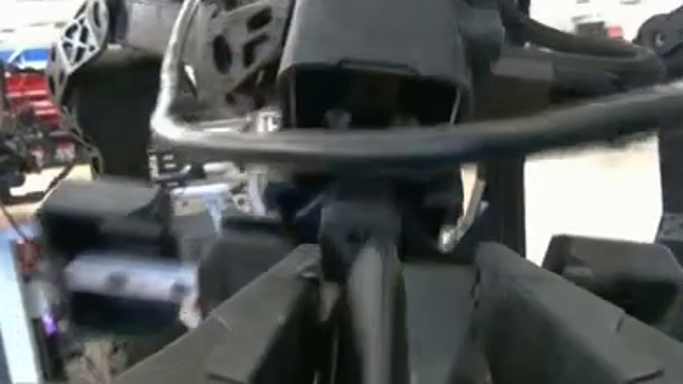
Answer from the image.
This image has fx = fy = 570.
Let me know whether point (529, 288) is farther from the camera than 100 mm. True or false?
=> False
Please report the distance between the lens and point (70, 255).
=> About 167 mm
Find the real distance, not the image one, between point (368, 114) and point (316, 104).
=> About 14 mm
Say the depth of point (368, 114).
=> About 148 mm
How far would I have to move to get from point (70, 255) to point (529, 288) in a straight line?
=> About 135 mm
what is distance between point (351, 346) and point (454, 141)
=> About 41 mm
